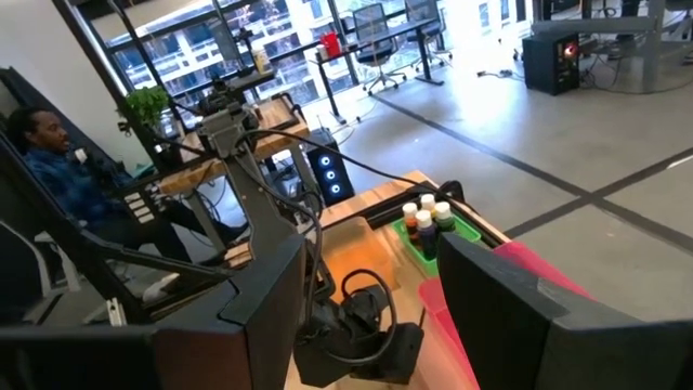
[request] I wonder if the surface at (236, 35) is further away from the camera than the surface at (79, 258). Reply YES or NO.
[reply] YES
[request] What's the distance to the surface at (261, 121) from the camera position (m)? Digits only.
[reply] 2.10
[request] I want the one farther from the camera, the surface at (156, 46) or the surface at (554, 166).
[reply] surface at (156, 46)
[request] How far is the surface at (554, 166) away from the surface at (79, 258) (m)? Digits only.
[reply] 2.51
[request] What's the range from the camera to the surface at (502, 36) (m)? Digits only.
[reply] 4.67
